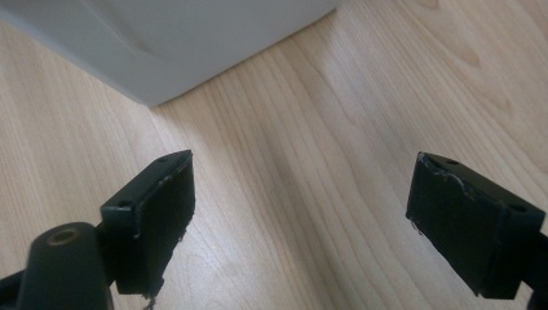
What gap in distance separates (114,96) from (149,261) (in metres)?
0.16

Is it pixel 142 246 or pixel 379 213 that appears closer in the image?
pixel 142 246

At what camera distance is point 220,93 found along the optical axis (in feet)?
0.62

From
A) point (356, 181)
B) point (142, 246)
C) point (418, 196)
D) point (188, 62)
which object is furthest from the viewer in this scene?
point (356, 181)

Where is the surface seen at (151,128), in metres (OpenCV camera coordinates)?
(-0.081, -0.017, 0.187)

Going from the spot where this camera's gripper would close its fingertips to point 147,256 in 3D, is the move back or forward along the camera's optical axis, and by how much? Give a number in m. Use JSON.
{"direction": "back", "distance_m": 0.044}

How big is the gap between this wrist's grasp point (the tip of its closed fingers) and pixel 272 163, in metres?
0.07

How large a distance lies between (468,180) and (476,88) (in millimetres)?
149

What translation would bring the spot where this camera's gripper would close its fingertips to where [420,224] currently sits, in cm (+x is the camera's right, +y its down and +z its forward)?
(3.9, 1.6, -2.2)

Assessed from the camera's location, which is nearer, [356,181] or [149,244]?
[149,244]

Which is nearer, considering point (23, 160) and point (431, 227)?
point (431, 227)

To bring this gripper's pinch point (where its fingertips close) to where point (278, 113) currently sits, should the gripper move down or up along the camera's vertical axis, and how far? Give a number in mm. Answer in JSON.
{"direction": "up", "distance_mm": 34}

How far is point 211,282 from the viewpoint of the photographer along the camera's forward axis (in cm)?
17.0

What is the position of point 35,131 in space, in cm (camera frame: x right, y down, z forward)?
(-16.2, -1.6, 18.9)

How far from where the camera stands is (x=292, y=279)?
169 mm

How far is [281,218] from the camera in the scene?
175mm

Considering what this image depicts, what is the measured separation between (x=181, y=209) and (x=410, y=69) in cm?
17.5

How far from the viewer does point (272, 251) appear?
0.17 metres

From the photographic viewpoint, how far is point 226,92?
190 millimetres

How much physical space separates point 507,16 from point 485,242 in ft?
0.67

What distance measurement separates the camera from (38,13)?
9.0 cm

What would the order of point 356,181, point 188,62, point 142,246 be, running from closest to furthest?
point 142,246, point 188,62, point 356,181

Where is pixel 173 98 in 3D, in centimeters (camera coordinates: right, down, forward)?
(-6.8, -3.8, 19.0)

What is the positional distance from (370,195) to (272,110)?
0.08 meters

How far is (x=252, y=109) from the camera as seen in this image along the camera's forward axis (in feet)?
0.62

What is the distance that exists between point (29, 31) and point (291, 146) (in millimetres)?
134

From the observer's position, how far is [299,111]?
0.19 m
